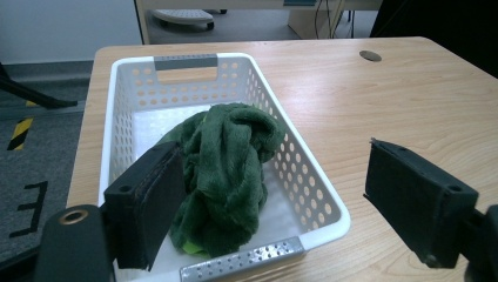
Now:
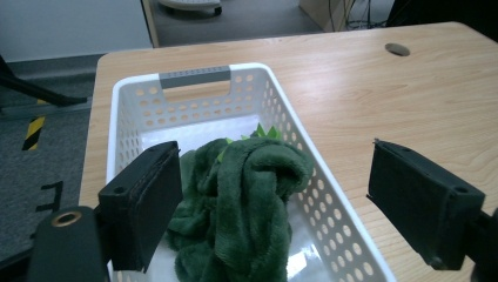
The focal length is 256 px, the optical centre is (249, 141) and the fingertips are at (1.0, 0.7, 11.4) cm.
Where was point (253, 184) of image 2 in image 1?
[231, 132]
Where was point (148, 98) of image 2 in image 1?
[143, 78]
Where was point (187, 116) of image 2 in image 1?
[177, 99]
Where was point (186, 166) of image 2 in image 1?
[174, 135]
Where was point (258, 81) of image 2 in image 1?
[242, 69]
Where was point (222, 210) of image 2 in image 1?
[204, 153]
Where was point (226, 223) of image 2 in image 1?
[207, 163]
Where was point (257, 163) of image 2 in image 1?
[235, 116]
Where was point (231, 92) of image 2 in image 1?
[218, 78]
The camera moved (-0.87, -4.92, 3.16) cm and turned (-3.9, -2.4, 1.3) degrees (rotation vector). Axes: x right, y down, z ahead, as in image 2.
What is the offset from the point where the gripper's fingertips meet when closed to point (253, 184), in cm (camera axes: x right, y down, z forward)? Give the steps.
In image 1: (231, 132)
Lens distortion: small
Corrected for the turn = (231, 132) rotated by (3.9, 2.4, -1.3) degrees = (241, 115)
Shift in y = 115 - 184 = -69 px
Pixels from centre = 115 - 141 = -26 px
Depth = (focal length * move down - pixels from centre * move ahead) / shift = (256 * (-4.92) - (-26) * 3.16) / (-69) = (-1259.52 - (-82.16)) / (-69) = -1177.36 / (-69) = 17.1 cm
Right of the camera = (x - centre x) * depth / focal length = (253 - 249) * 17.1 / 256 = 0.3 cm
Down from the camera = (y - centre y) * depth / focal length = (184 - 141) * 17.1 / 256 = 2.9 cm
From the fingertips = (right, down, depth) - fingertips = (0.3, 2.9, 17.1) - (1.0, 0.7, 11.4) = (-0.7, 2.2, 5.7) cm
Between the fingers? no
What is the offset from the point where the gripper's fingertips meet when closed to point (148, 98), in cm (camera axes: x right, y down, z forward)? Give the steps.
In image 1: (143, 78)
Lens distortion: small
Corrected for the turn = (143, 78) rotated by (3.9, 2.4, -1.3) degrees = (152, 63)
Shift in y = 63 - 98 = -35 px
Pixels from centre = 63 - 141 = -78 px
Depth = (focal length * move down - pixels from centre * move ahead) / shift = (256 * (-4.92) - (-78) * 3.16) / (-35) = (-1259.52 - (-246.48)) / (-35) = -1013.04 / (-35) = 28.9 cm
Right of the camera = (x - centre x) * depth / focal length = (148 - 249) * 28.9 / 256 = -11.4 cm
Down from the camera = (y - centre y) * depth / focal length = (98 - 141) * 28.9 / 256 = -4.9 cm
From the fingertips = (right, down, depth) - fingertips = (-11.4, -4.9, 28.9) - (1.0, 0.7, 11.4) = (-12.4, -5.6, 17.5) cm
Between the fingers? no
